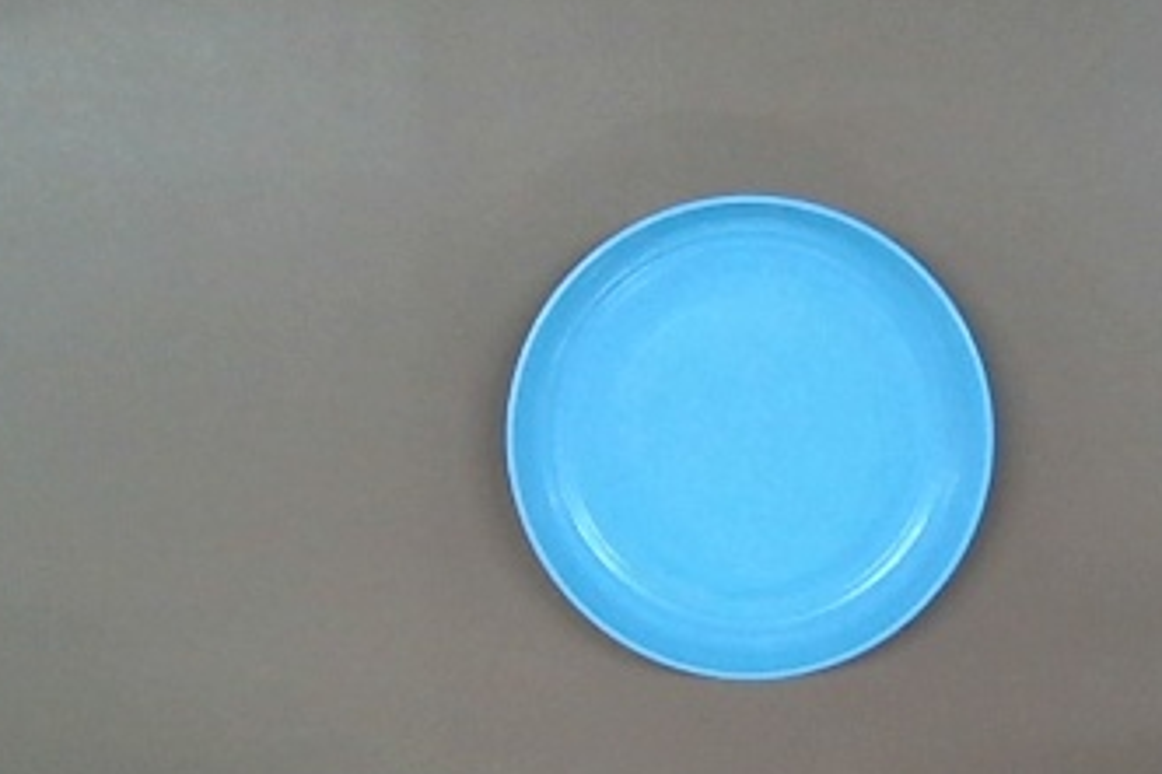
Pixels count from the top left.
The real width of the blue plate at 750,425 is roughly 19.7 centimeters.
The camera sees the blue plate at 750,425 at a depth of 56.4 centimeters.
